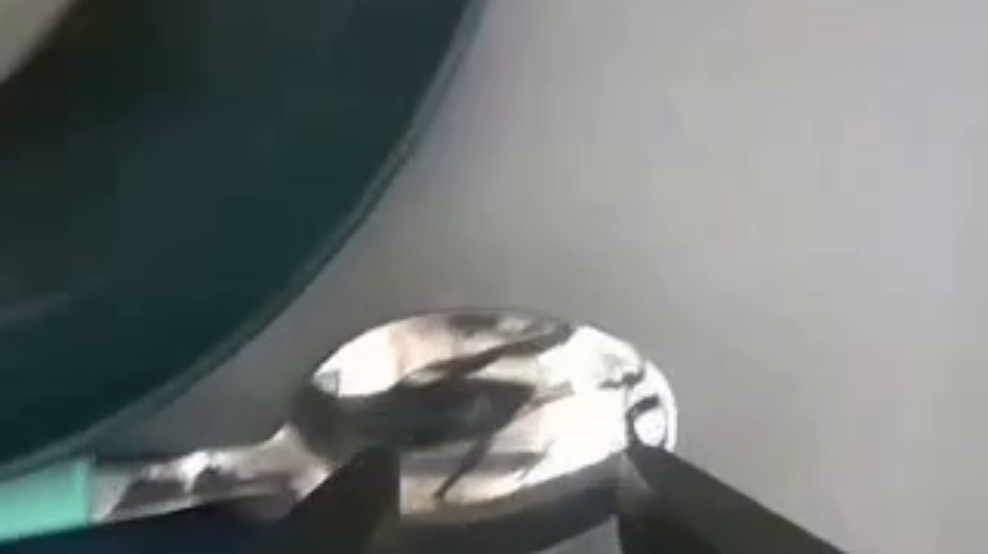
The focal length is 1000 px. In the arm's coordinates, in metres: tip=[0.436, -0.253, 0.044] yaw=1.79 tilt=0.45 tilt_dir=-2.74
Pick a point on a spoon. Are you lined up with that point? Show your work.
Spoon: at (506, 398)
Spot straight below the gripper: (511, 461)
Error right in the image: about 0.000 m
Error up in the image: about 0.008 m
Image right, in the arm's axes = (cos(yaw), sin(yaw)) = (cos(1.79), sin(1.79)) = (-0.217, 0.976)
Image up, in the arm's axes = (-sin(yaw), cos(yaw)) = (-0.976, -0.217)
Move = error right * image right + error up * image up = 0.000 * (-0.217, 0.976) + 0.008 * (-0.976, -0.217) = (-0.008, -0.002) m
New position = tip + move = (0.436, -0.253) + (-0.008, -0.002) = (0.428, -0.255) m
Length of the move = sqrt((-0.008)^2 + (-0.002)^2) = 0.008 m
Lined up (within 0.02 m)? 0.008 < 0.02, so yes
